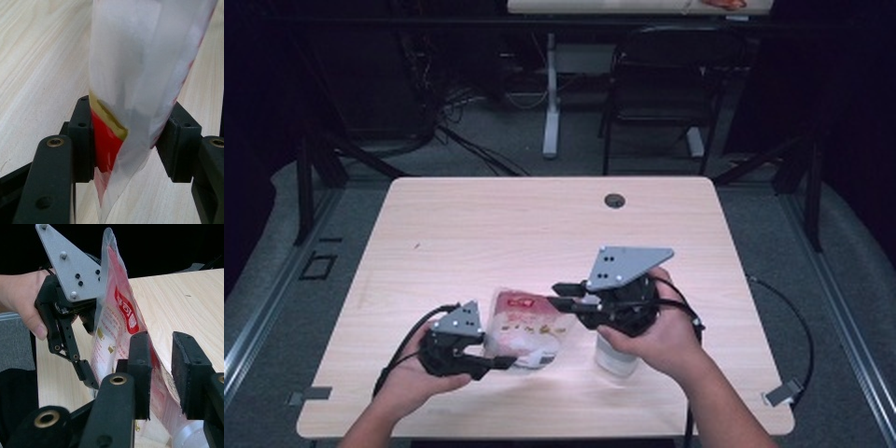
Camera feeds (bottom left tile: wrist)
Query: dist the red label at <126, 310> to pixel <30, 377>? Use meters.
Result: approx. 0.370 m
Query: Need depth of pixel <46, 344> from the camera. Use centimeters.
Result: approx. 41.3 cm
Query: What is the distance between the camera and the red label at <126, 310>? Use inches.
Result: approx. 5.8 in
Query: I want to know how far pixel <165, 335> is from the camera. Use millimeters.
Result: approx. 425 mm
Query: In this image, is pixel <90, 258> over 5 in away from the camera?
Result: yes
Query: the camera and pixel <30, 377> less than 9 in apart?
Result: no
